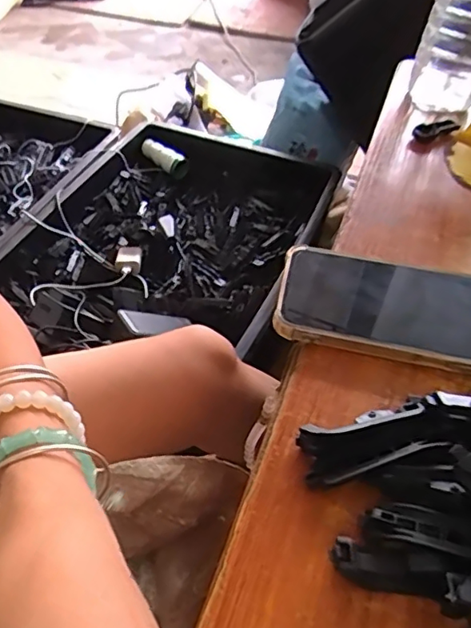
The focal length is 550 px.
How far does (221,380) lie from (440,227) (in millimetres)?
201

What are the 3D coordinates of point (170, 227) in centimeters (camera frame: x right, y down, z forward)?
(-11.4, -14.5, 92.3)

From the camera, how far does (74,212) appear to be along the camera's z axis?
96.3cm

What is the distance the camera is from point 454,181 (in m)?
0.499

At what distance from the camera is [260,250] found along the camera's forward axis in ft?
3.051

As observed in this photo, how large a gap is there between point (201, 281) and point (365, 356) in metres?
0.554

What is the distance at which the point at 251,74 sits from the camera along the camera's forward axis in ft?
6.687

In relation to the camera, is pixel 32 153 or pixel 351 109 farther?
pixel 32 153

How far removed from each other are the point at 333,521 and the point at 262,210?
794 millimetres

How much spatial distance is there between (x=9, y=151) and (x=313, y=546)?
104.7cm

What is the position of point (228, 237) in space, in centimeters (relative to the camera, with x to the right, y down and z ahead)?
(-1.9, -13.2, 96.8)

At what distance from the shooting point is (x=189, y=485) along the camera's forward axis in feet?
1.063

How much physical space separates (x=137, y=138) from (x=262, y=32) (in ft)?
4.881

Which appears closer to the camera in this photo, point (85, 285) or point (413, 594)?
point (413, 594)

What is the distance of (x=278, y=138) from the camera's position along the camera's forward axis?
3.739 ft

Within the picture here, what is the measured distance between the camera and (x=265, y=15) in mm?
2379

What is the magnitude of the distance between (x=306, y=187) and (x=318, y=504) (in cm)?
83.0

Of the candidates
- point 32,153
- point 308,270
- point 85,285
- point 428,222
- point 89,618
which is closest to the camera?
point 89,618

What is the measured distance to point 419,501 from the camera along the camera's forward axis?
0.273m

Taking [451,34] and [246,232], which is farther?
[246,232]

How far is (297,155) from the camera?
3.659 feet

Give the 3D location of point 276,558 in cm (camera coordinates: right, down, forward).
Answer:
(1.8, 11.5, 25.9)

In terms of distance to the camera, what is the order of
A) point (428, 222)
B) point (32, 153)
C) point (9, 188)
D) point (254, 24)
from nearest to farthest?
point (428, 222) → point (9, 188) → point (32, 153) → point (254, 24)
